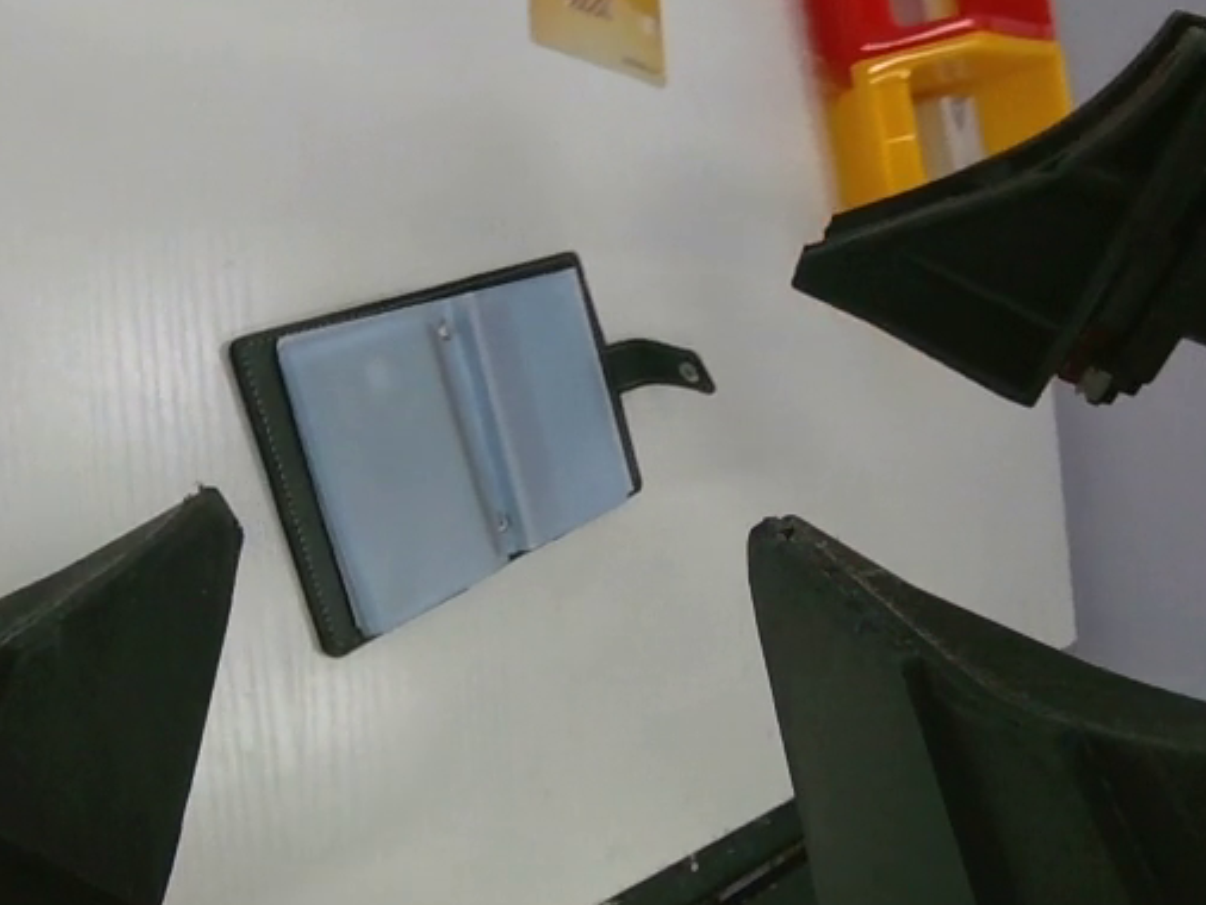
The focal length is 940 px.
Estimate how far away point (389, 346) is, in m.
0.307
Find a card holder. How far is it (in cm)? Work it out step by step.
Position in the image: (439, 429)
Edges: (443, 286), (528, 551)
Span in the image = √((528 − 443)² + (551 − 286)²) = 278 px
True span ≈ 10.0 cm
Distance from the camera = focal length × true span ÷ span in the image = 940 × 10.0 ÷ 278 = 33.8 cm
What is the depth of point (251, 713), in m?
0.273
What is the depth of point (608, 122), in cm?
40.4
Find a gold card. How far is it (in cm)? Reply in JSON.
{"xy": [592, 1], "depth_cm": 40.4}
